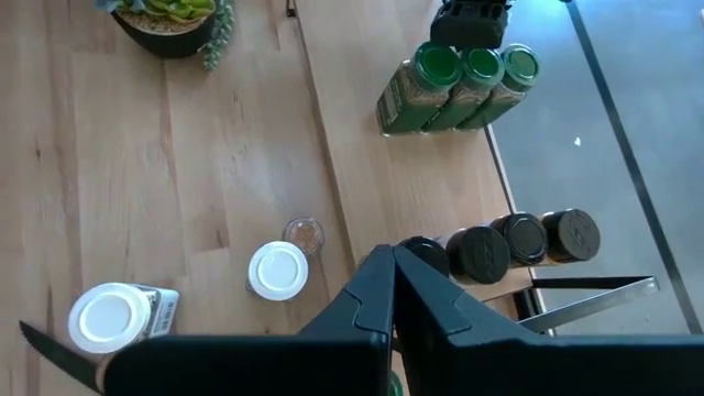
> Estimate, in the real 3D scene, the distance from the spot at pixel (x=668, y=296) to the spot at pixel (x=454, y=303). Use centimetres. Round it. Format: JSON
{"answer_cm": 208}
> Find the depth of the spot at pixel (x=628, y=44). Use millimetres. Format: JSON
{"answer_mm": 1893}
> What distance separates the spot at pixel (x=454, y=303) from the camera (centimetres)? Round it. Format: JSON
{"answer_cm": 7}
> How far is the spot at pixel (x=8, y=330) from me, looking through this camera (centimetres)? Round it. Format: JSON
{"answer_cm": 30}
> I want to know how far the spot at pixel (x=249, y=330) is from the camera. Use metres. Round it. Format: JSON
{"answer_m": 0.35}
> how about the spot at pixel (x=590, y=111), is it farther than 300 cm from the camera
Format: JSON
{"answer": false}
